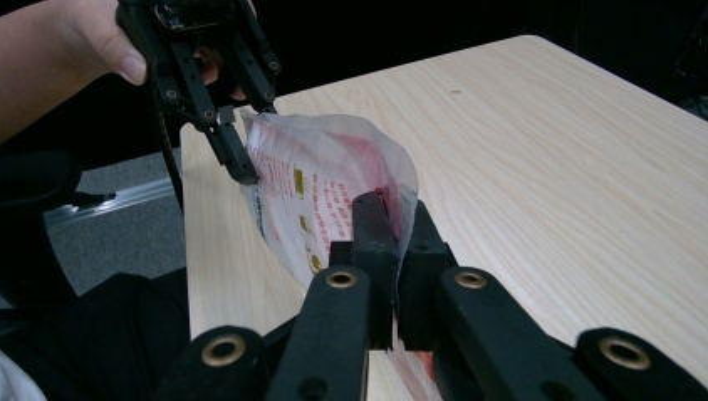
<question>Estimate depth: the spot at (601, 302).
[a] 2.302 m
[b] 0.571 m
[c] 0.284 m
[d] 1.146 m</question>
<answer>c</answer>
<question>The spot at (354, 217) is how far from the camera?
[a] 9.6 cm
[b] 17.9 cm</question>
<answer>a</answer>
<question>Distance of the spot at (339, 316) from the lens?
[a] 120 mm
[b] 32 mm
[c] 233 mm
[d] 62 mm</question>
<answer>d</answer>
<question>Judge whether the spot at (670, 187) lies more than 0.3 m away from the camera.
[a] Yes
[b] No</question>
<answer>a</answer>
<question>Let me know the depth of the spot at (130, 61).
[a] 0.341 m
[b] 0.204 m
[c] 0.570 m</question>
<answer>b</answer>
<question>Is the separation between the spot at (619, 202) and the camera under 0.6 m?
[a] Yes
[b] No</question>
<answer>a</answer>
